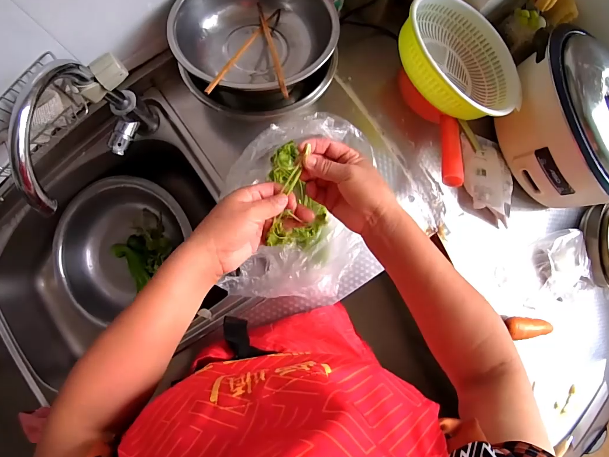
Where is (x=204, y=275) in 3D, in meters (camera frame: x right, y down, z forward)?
(-0.101, 0.048, 0.354)

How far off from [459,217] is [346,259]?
10.57 inches

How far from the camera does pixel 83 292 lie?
25.67 inches

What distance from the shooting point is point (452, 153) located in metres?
0.509

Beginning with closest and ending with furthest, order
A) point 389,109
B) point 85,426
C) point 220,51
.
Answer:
1. point 85,426
2. point 220,51
3. point 389,109

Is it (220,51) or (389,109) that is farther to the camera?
(389,109)

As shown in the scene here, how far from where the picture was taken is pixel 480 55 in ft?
1.739

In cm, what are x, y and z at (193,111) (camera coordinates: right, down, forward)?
(-18.9, -21.2, 59.7)

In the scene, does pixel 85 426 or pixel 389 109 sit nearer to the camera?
pixel 85 426

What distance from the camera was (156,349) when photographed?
1.010ft

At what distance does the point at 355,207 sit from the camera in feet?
1.288

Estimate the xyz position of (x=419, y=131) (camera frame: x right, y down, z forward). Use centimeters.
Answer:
(21.3, -17.6, 61.6)

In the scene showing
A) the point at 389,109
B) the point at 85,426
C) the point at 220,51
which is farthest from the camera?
the point at 389,109

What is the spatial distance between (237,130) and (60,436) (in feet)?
1.857

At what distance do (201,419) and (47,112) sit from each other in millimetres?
383

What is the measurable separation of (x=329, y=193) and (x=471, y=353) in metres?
0.247

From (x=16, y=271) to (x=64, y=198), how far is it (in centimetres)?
20.3

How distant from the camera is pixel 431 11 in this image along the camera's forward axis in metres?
0.493

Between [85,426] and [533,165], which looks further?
[533,165]

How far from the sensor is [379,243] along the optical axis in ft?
1.310

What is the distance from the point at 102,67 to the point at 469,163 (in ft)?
1.932

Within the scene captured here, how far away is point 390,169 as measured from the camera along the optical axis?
0.591m

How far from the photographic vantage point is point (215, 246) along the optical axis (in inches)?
13.77
